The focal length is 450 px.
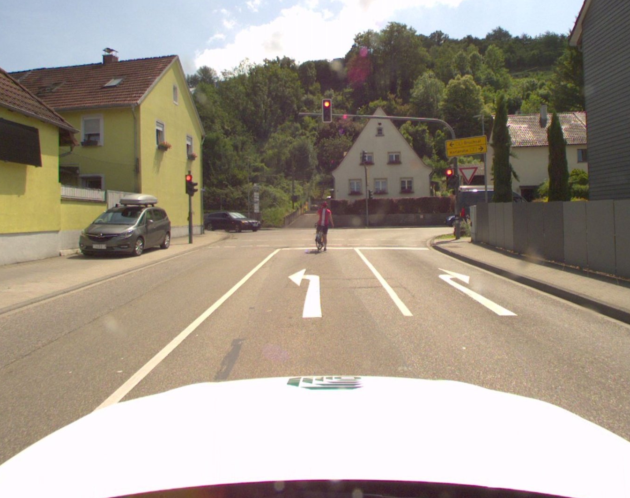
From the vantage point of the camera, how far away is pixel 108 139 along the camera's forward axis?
20.1m

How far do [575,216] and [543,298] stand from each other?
3364 mm

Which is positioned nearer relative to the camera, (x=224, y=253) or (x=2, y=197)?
(x=2, y=197)

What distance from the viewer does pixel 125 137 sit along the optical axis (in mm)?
20175

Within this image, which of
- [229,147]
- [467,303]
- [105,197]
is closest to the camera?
[467,303]

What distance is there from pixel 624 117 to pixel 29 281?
622 inches

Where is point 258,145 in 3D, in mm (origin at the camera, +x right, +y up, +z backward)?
(-9217, 16749, -72750)

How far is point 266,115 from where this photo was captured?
252 feet

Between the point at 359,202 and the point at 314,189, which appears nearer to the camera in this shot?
the point at 359,202

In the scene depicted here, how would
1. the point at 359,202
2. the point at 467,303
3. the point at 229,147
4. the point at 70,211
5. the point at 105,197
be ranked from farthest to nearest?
1. the point at 229,147
2. the point at 359,202
3. the point at 105,197
4. the point at 70,211
5. the point at 467,303

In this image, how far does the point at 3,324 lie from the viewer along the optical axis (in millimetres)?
6334

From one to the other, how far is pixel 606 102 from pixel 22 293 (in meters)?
16.0

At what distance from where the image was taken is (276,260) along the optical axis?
12657mm

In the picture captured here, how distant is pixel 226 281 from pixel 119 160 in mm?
13789

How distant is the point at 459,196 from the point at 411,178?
1380cm

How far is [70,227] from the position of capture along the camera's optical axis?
15.2 m

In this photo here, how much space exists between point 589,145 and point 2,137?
17.4 m

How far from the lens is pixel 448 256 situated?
13.6m

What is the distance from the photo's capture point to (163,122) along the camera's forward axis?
2243 cm

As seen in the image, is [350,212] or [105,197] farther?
[350,212]

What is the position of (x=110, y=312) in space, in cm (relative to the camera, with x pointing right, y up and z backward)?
(-300, -90, -683)

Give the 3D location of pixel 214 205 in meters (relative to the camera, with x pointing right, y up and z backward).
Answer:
(-9.77, 4.27, -44.20)

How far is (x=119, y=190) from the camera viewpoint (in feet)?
66.9
